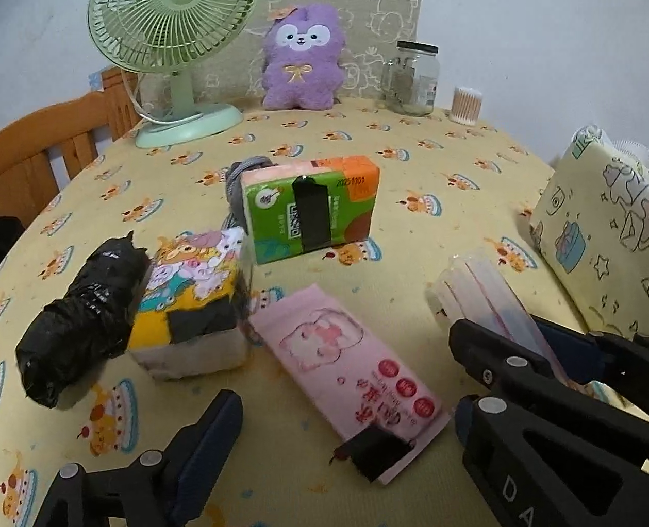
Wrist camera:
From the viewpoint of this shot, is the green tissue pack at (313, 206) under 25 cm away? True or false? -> true
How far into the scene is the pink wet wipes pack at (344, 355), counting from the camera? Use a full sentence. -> In camera coordinates, the pink wet wipes pack at (344, 355) has a depth of 12.5 cm.
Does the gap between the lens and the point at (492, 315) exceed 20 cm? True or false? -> false
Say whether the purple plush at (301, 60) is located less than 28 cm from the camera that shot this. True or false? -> false
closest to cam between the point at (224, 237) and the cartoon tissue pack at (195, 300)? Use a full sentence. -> For the point at (224, 237) versus the cartoon tissue pack at (195, 300), closer to the camera is the cartoon tissue pack at (195, 300).
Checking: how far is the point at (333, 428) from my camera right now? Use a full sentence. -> In this image, the depth of the point at (333, 428) is roughly 10.9 cm.
